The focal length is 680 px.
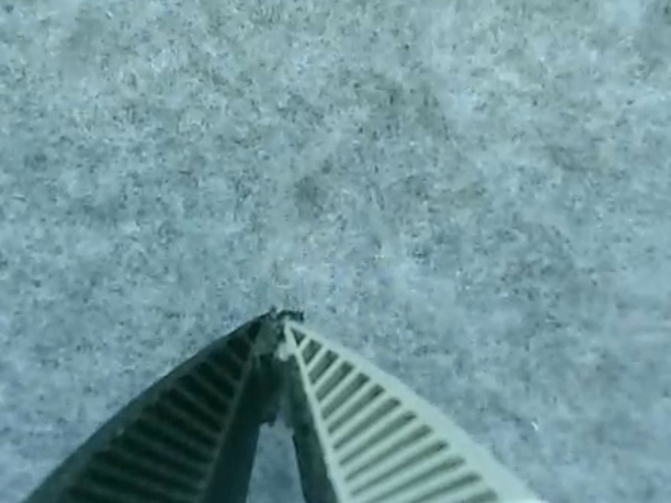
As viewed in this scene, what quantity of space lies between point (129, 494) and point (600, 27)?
0.130m

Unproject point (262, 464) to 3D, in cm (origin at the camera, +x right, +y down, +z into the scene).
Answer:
(-1.5, 4.2, 13.7)

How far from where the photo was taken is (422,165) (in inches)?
5.65

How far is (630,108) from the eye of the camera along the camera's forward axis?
0.480 ft

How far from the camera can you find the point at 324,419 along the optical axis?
0.102 m

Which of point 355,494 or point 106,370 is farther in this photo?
point 106,370

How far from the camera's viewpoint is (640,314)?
0.468 feet

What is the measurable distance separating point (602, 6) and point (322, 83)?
0.207 ft

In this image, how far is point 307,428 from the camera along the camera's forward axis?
0.104 meters

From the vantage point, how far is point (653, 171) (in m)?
0.145

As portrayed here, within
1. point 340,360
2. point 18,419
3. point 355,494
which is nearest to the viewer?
point 355,494

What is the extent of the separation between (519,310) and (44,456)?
10.0cm

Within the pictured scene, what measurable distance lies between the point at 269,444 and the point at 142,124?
0.071 meters

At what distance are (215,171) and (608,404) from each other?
9.3cm

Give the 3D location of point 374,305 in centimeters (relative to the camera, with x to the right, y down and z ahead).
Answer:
(0.8, 1.1, 14.1)

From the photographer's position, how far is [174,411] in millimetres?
102

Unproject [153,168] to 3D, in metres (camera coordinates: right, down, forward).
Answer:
(-0.038, -0.017, 0.141)

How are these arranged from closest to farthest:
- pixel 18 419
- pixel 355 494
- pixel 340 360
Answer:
1. pixel 355 494
2. pixel 340 360
3. pixel 18 419

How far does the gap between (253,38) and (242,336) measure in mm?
64

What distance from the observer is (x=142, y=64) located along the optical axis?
0.470 ft

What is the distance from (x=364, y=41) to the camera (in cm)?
14.5

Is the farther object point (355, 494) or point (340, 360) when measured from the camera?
point (340, 360)

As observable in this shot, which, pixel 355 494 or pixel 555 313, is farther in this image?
pixel 555 313
